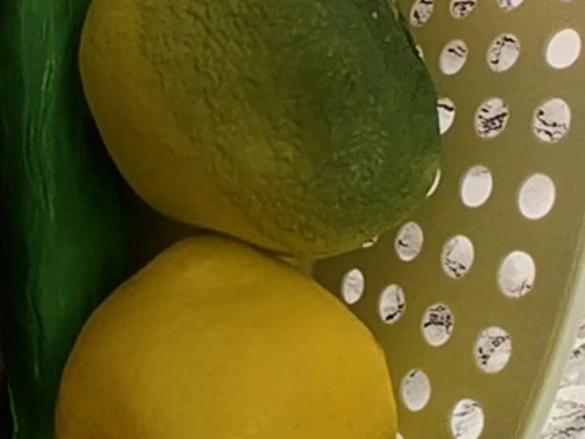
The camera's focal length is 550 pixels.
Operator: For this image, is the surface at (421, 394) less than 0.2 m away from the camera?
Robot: yes
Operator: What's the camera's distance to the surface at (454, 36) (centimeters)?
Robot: 12.3 cm
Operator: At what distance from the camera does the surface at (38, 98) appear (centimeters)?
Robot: 9.5 cm
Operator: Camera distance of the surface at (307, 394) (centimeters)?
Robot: 8.1 cm
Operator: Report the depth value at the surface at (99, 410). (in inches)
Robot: 3.1 in
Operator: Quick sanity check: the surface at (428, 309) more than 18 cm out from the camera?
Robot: no
